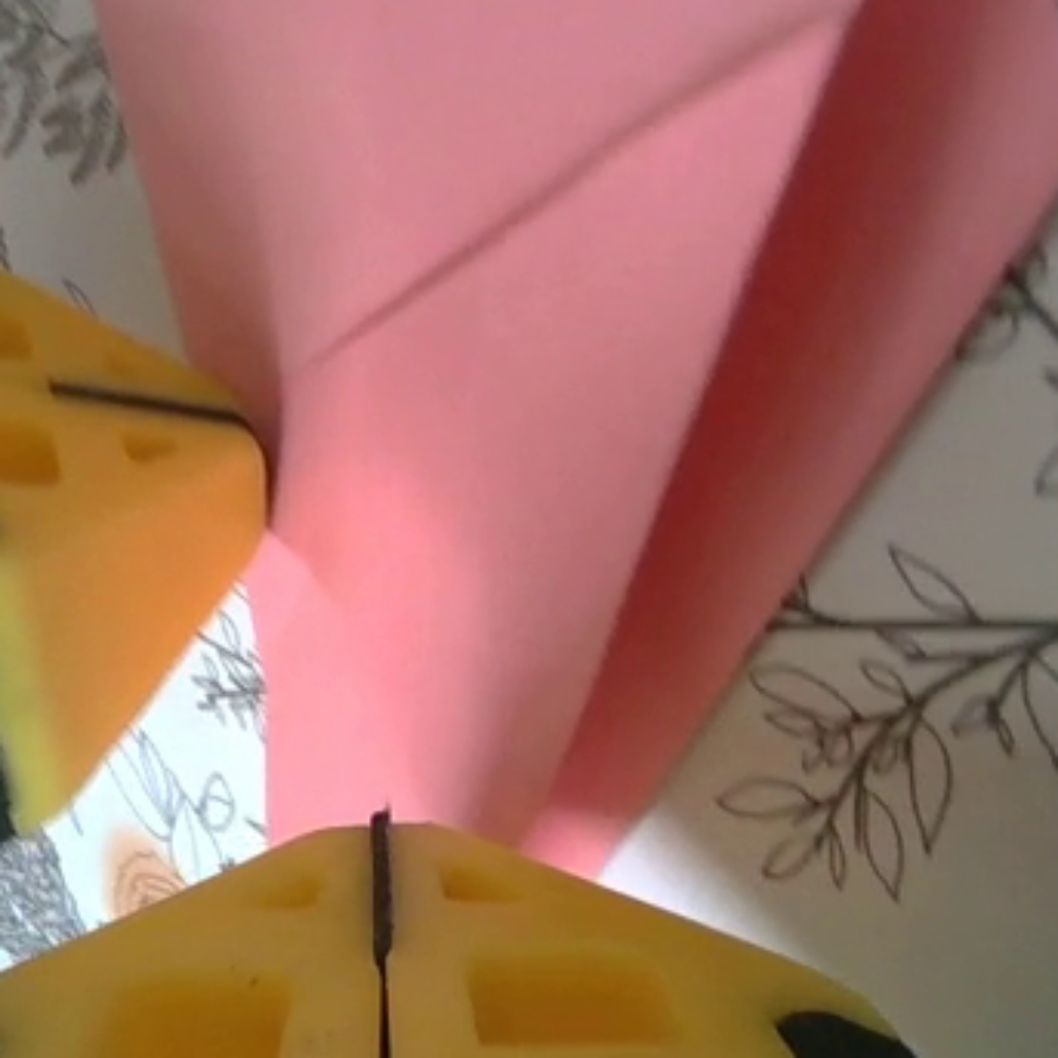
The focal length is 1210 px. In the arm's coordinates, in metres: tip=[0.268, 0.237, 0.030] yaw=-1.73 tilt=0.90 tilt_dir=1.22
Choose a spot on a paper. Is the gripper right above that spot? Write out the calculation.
Paper: pixel (587, 208)
Where the gripper would land: (533, 797)
Offset right in the image ≈ 0.003 m
Offset up in the image ≈ 0.050 m
Image right, in the arm's axes = (cos(yaw), sin(yaw)) = (cos(-1.73), sin(-1.73)) = (-0.159, -0.987)
Image up, in the arm's axes = (-sin(yaw), cos(yaw)) = (0.987, -0.159)
Move = offset right · image right + offset up · image up = 0.003 · (-0.159, -0.987) + 0.050 · (0.987, -0.159) = (0.049, -0.011) m
Target = tip + move = (0.268, 0.237) + (0.049, -0.011) = (0.317, 0.226) m
Distance to move = √(0.049² + (-0.011)²) = 0.050 m
Lined up (within 0.02 m)? 0.050 ≥ 0.02, so no
